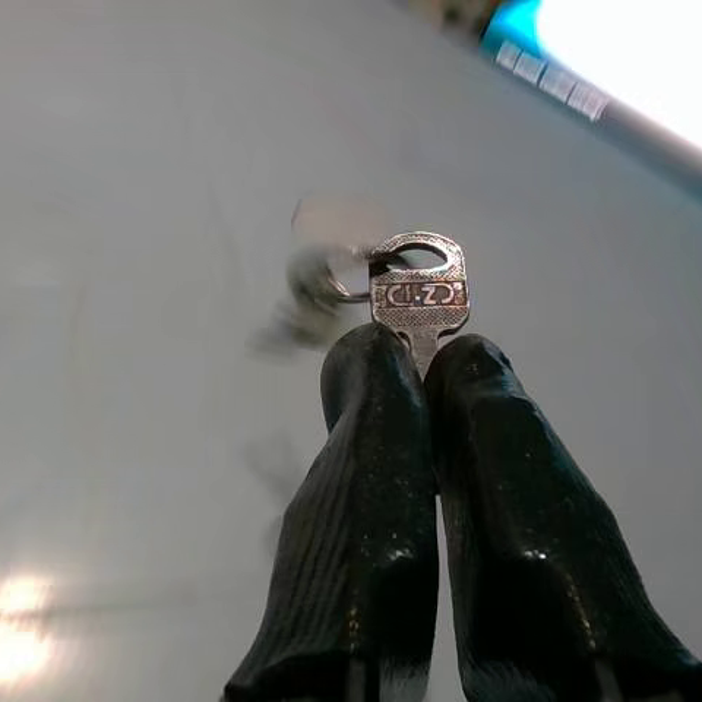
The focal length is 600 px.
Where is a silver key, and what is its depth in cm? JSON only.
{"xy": [421, 303], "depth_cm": 10.9}
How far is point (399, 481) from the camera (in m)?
0.063
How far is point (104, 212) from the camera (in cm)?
20.2
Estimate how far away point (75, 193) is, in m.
0.203
